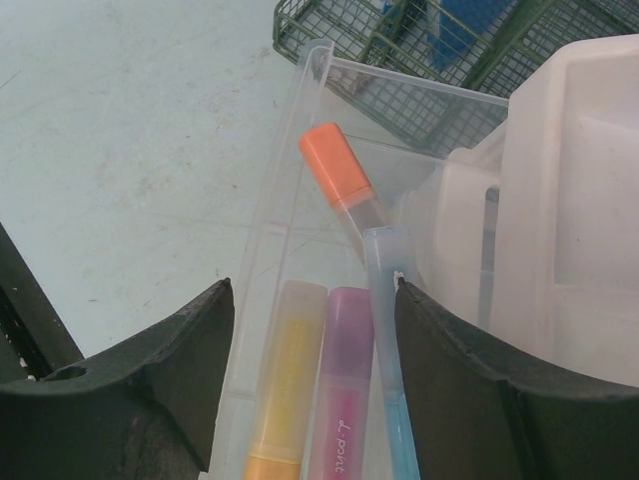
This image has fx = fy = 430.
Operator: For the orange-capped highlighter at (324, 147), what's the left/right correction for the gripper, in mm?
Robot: Right by 5mm.
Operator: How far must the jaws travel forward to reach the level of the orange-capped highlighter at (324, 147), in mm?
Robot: Roughly 93mm.
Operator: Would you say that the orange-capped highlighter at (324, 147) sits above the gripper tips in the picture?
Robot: Yes.
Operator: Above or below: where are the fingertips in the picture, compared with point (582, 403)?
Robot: Above.
